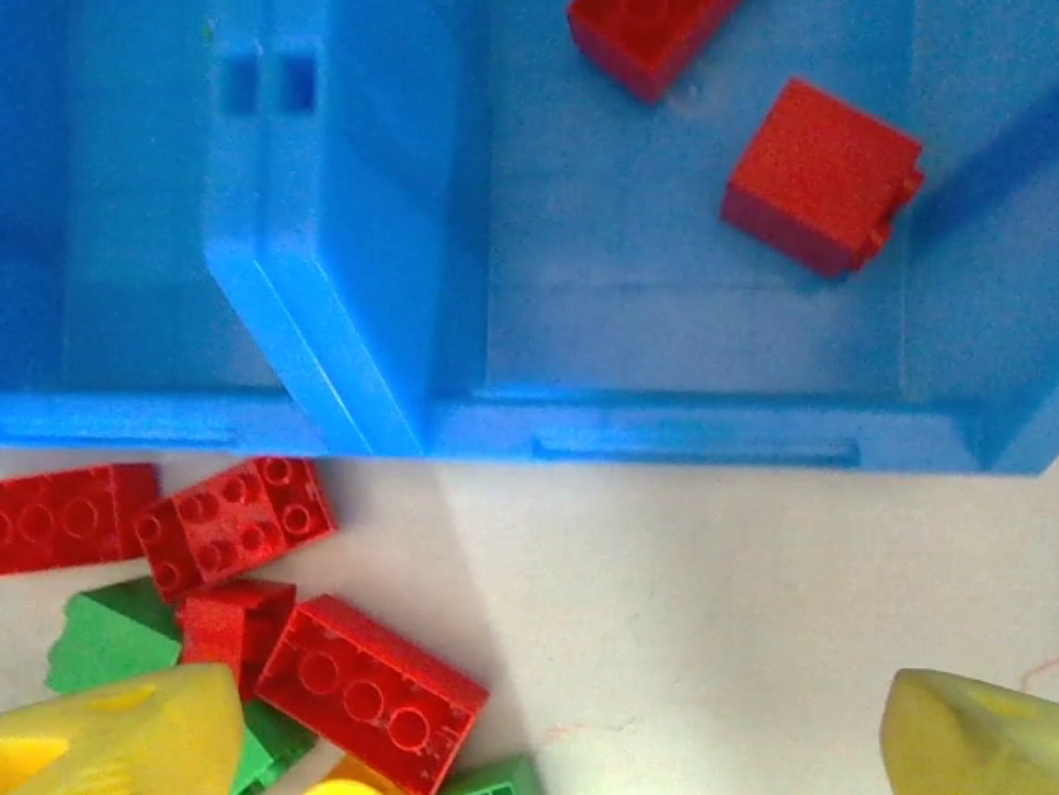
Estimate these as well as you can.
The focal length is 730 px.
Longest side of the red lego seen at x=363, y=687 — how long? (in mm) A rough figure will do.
about 63mm
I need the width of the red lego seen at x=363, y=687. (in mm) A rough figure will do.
about 35mm
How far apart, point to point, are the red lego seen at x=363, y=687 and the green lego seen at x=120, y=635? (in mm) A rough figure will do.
about 76mm
